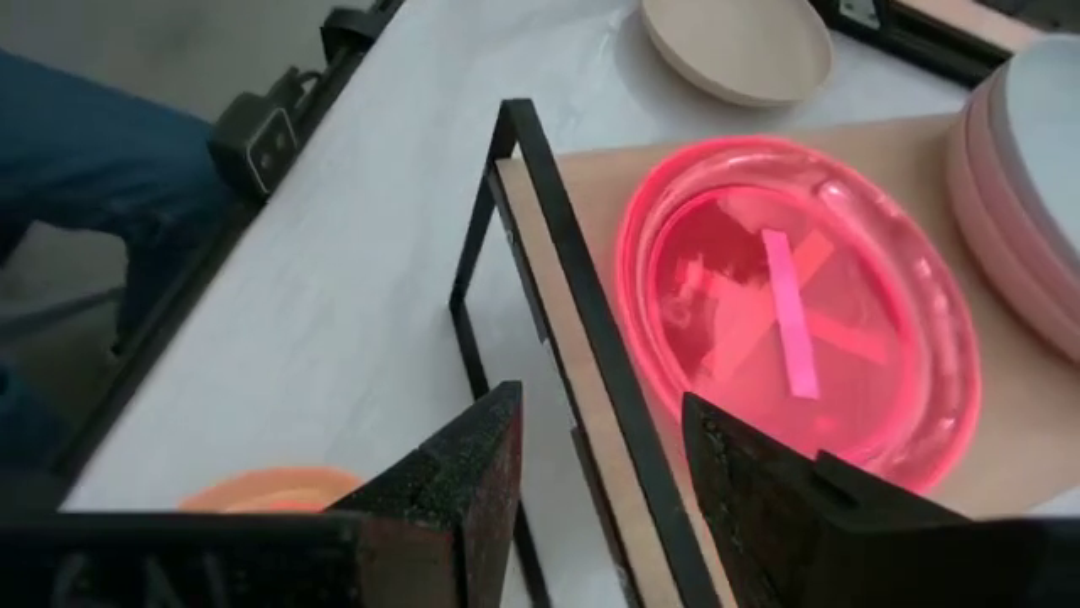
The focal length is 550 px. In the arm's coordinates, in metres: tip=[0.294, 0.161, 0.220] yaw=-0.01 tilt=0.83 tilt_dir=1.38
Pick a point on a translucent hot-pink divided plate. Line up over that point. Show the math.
Translucent hot-pink divided plate: at (797, 318)
Spot straight below the gripper: (486, 511)
Error right in the image ≈ 0.109 m
Error up in the image ≈ 0.062 m
Image right, in the arm's axes = (cos(yaw), sin(yaw)) = (cos(-0.01), sin(-0.01)) = (1.000, -0.010)
Image up, in the arm's axes = (-sin(yaw), cos(yaw)) = (0.010, 1.000)
Move = error right × image right + error up × image up = 0.109 × (1.000, -0.010) + 0.062 × (0.010, 1.000) = (0.110, 0.061) m
Goal = tip + move = (0.294, 0.161) + (0.110, 0.061) = (0.404, 0.222) m
Length of the move = √(0.110² + 0.061²) = 0.126 m
Already lined up (within 0.02 m)? 0.126 ≥ 0.02, so no
